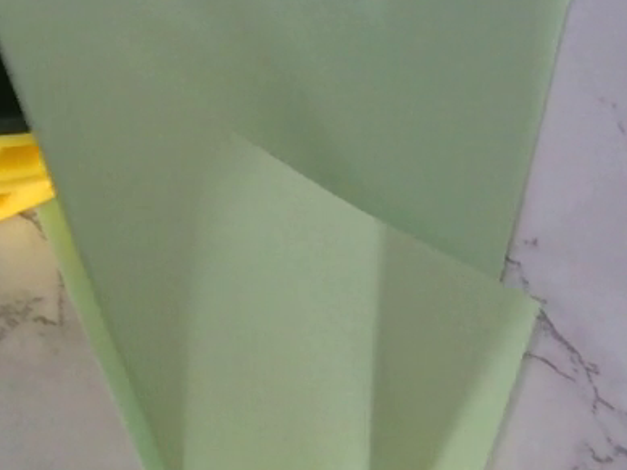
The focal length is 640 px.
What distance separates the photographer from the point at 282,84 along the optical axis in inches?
4.88

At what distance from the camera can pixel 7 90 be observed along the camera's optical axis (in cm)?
8.6

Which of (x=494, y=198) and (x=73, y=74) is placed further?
(x=494, y=198)

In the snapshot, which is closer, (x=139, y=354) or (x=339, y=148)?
(x=139, y=354)

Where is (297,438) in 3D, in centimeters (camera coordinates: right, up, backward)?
(-0.3, -3.3, -10.1)

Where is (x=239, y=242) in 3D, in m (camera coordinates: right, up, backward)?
(-0.013, -0.001, -0.109)

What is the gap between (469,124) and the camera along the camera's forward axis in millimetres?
122

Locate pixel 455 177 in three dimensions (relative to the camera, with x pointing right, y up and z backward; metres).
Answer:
(0.026, 0.010, -0.120)

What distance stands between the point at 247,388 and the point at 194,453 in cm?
1.3

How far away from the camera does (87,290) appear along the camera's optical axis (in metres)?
0.121

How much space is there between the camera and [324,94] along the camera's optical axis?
125mm

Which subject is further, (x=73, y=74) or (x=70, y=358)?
(x=70, y=358)

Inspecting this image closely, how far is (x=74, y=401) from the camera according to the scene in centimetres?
11.5

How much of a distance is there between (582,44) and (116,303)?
3.86 inches

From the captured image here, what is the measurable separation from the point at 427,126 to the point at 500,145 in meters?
0.014

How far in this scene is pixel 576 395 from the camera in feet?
0.346

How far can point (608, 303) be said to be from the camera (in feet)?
0.360

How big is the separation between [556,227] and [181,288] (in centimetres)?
6.7

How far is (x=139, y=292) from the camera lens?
10.3 cm

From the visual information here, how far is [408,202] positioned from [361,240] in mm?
12
